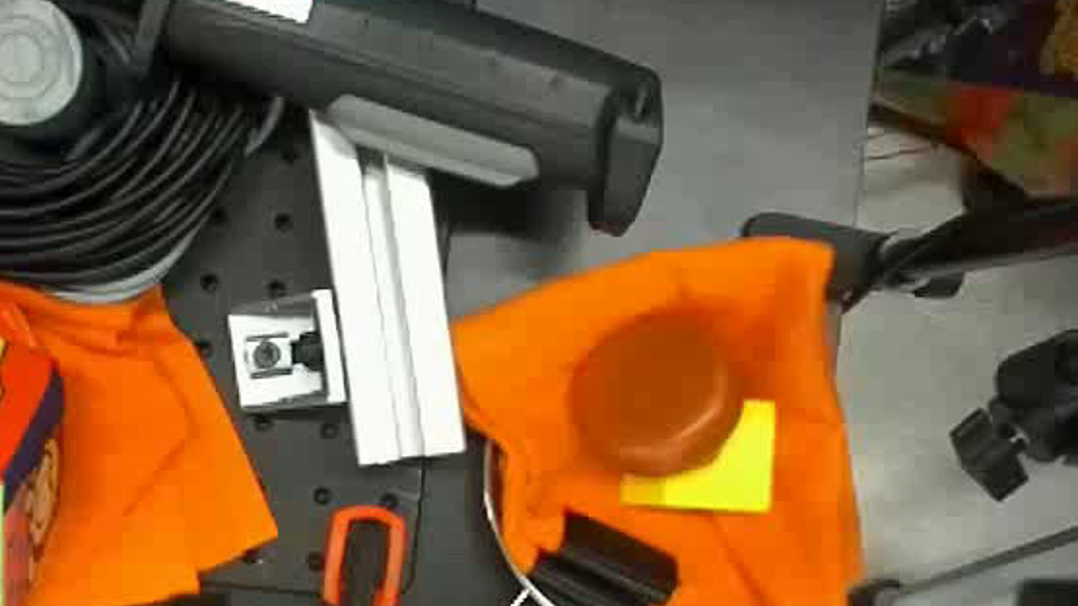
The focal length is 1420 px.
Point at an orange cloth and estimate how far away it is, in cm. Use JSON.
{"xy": [772, 566], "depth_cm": 53.9}
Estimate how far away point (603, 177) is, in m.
0.45
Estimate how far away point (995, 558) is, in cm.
119.6
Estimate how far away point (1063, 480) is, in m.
1.26
